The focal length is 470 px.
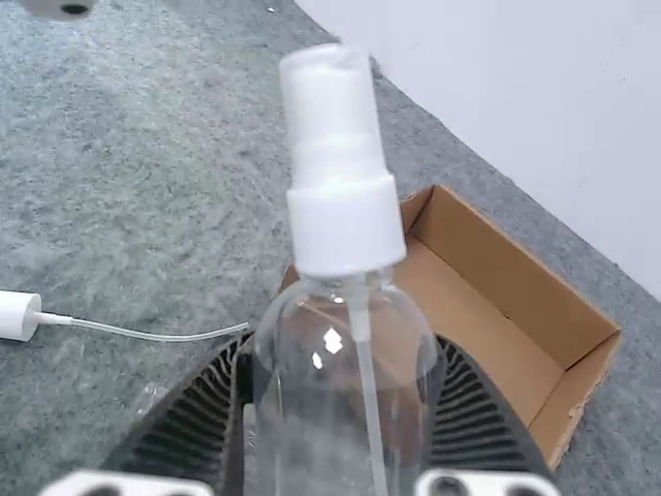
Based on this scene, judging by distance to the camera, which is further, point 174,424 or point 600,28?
point 600,28

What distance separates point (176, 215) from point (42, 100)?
0.566 ft

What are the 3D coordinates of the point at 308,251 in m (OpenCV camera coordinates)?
(-0.004, 0.001, 0.099)

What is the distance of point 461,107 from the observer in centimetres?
53.4

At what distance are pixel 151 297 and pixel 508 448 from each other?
257 mm

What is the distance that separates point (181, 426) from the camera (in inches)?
3.51

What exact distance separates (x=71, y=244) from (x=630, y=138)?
478 millimetres

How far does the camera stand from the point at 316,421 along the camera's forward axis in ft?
0.332

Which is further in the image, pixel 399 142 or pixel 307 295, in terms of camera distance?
pixel 399 142

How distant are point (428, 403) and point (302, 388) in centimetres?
2.8

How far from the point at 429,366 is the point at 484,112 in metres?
0.471

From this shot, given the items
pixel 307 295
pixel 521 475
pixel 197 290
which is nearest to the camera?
pixel 521 475

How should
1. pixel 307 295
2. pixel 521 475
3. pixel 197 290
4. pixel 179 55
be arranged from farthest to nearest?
1. pixel 179 55
2. pixel 197 290
3. pixel 307 295
4. pixel 521 475

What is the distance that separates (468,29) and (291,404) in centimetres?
49.6

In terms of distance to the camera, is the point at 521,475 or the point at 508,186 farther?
the point at 508,186

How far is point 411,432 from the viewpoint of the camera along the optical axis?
0.334ft

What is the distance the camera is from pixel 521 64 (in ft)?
1.555

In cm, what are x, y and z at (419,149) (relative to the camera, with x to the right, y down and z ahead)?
(10.5, -11.0, 52.3)

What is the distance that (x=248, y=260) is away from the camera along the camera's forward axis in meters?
0.339

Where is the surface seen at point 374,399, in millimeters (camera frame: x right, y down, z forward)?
(10, 32, 100)

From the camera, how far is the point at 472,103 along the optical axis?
0.523 metres

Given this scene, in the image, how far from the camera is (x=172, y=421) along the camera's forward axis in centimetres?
8.9

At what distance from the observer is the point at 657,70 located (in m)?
0.399
